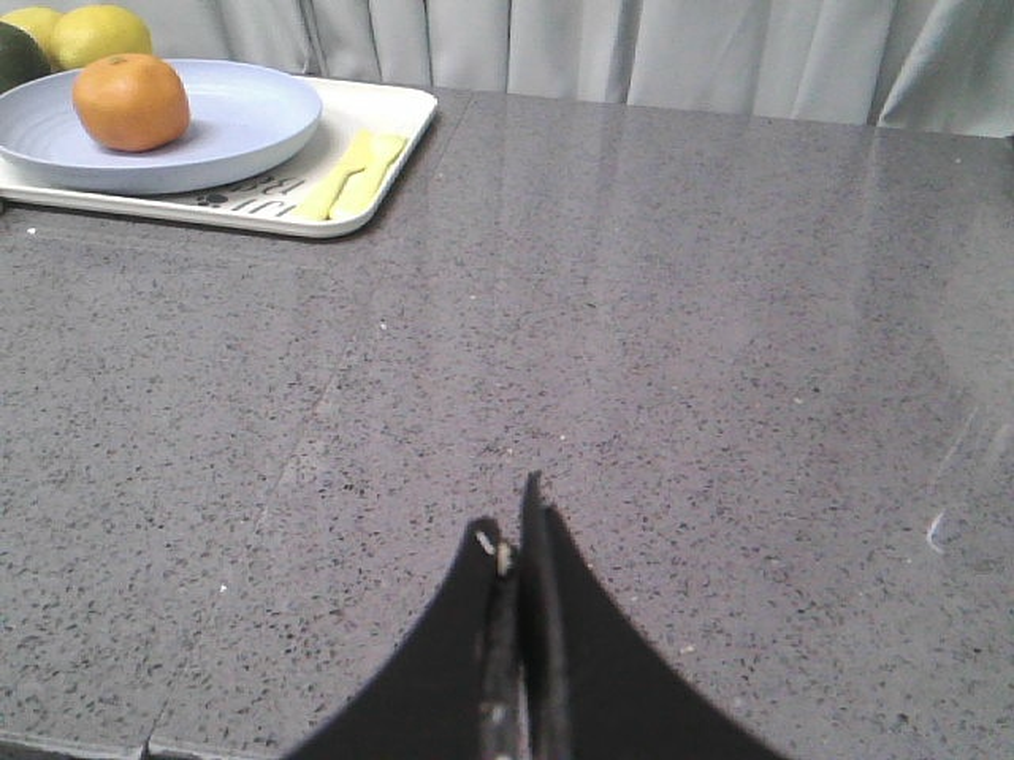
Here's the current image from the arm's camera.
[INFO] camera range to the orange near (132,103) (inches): 20
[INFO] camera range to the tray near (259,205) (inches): 20
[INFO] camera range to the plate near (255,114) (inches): 25
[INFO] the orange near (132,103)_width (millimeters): 71
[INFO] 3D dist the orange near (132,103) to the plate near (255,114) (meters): 0.14
